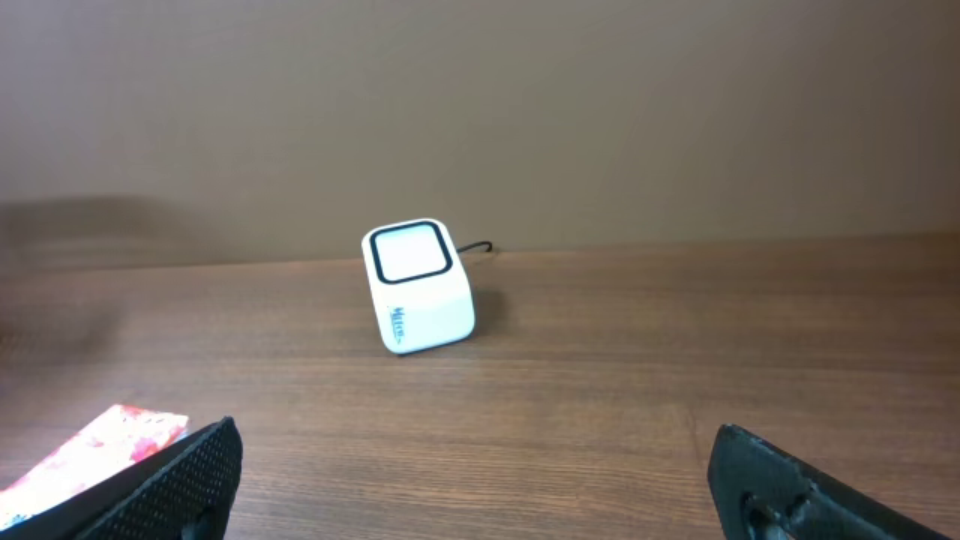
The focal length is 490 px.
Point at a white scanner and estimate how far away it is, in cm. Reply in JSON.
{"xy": [414, 267], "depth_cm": 46.2}
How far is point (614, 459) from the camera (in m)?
0.32
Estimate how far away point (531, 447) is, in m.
0.33
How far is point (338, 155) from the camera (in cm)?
61.5
